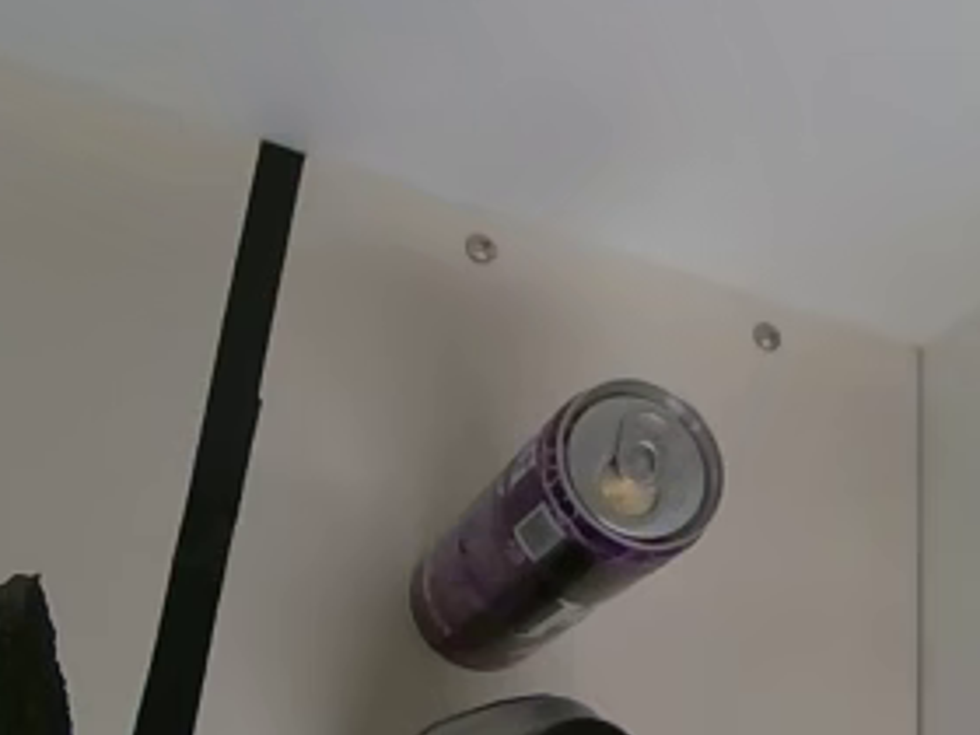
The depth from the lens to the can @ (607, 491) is forty centimetres.
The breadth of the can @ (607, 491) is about five centimetres.
